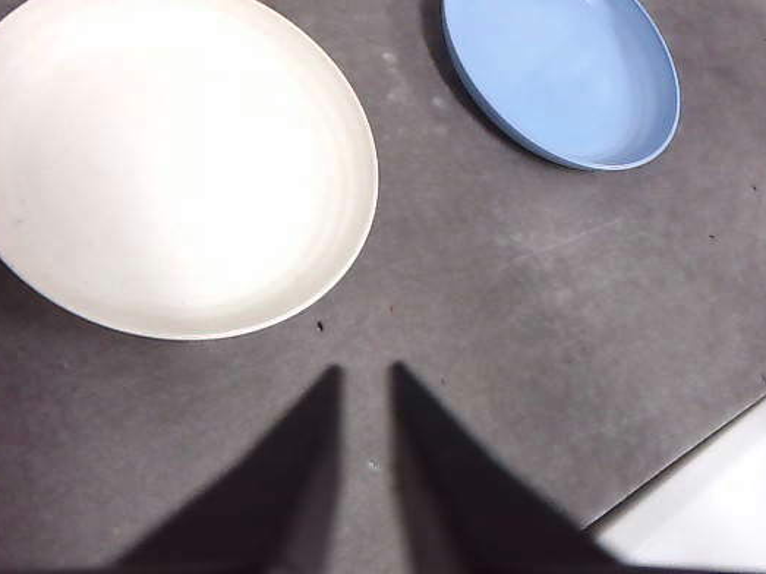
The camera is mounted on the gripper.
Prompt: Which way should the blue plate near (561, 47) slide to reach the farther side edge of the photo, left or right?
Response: left

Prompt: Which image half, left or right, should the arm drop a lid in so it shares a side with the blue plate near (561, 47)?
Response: right

